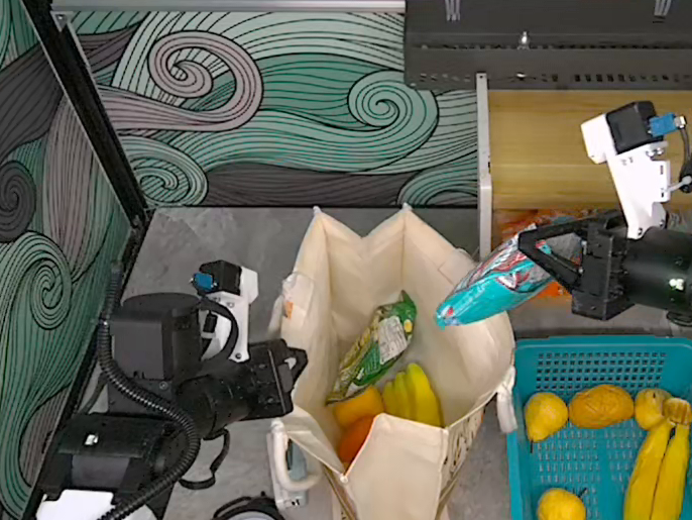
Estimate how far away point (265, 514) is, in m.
0.865
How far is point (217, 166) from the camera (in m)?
1.201
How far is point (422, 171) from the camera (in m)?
1.219
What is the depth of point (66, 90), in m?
1.058
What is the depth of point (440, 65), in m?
0.898
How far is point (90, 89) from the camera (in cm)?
106.5
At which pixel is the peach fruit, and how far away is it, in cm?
(368, 403), 93.2 cm
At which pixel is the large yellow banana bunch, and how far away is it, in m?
(412, 394), 0.925 m
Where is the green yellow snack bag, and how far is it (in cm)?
(384, 338), 94.4 cm
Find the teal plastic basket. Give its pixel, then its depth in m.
(635, 511), 0.861 m
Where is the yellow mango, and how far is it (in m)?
(599, 406), 0.939 m
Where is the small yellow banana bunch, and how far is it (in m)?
(654, 492), 0.892 m
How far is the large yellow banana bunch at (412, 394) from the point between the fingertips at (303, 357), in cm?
20.9
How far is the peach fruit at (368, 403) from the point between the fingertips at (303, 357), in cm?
19.9
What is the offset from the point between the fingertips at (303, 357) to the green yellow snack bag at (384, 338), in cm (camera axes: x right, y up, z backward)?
6.7, 0.2, -18.8
